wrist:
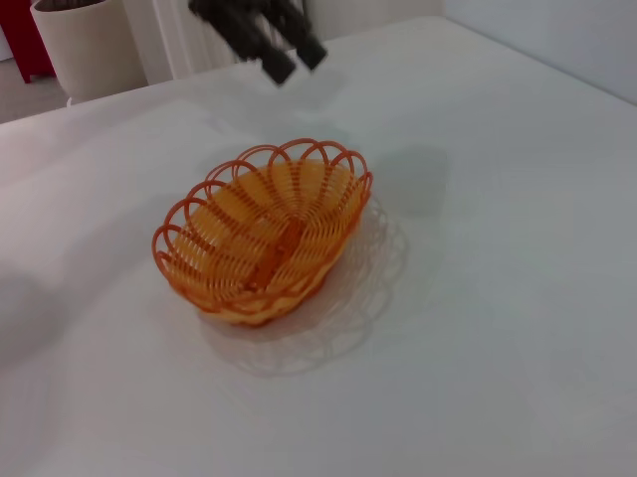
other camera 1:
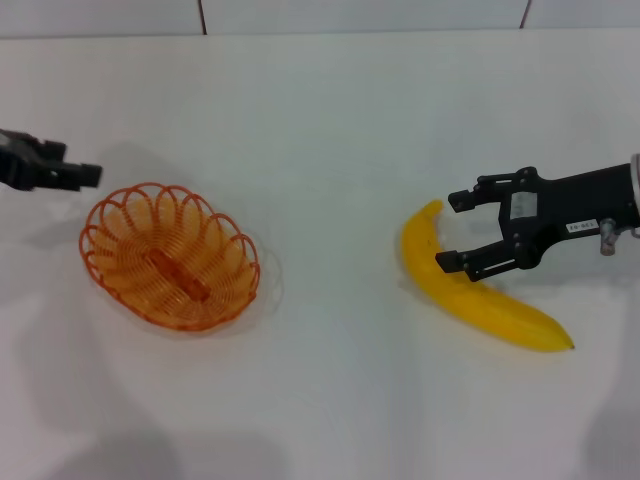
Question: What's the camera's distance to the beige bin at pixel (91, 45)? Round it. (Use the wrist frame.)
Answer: Close to 176 cm.

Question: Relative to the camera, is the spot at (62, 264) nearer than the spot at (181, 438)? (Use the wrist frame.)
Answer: No

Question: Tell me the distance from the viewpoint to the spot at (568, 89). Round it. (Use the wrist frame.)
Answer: About 57 cm from the camera.

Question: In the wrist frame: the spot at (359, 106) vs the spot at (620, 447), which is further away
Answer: It would be the spot at (359, 106).

